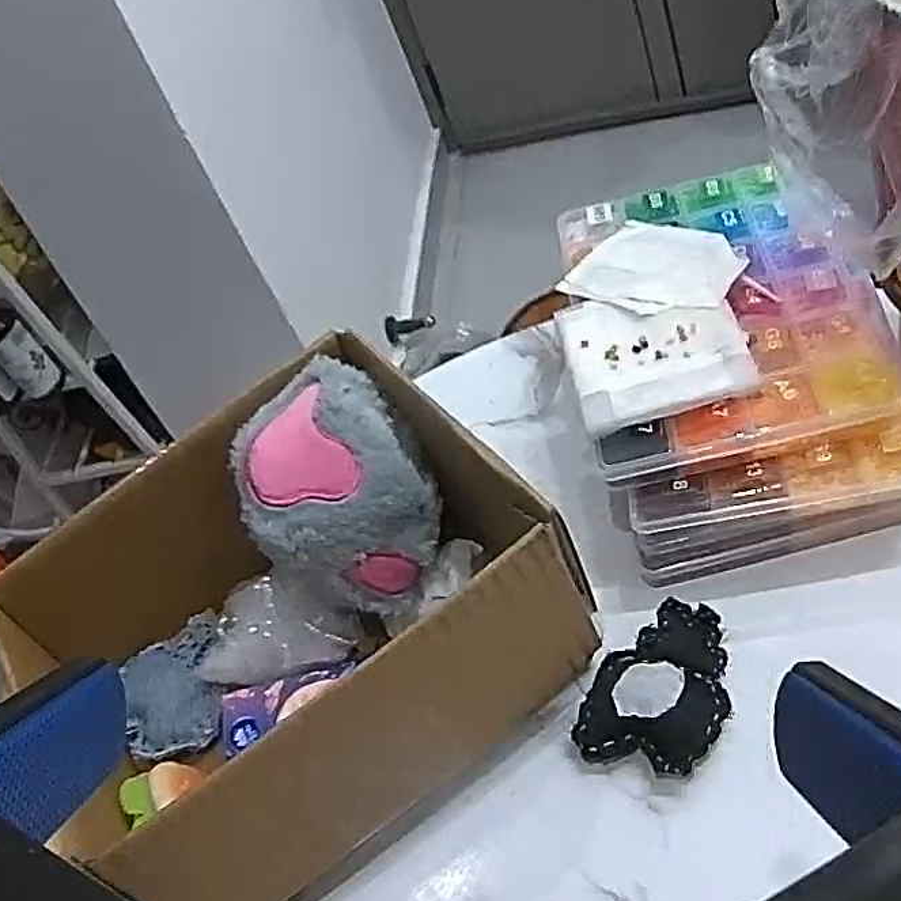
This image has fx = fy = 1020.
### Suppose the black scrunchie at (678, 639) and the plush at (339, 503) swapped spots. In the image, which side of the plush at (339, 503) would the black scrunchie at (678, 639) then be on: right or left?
Left

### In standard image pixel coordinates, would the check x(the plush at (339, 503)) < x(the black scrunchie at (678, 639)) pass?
Yes

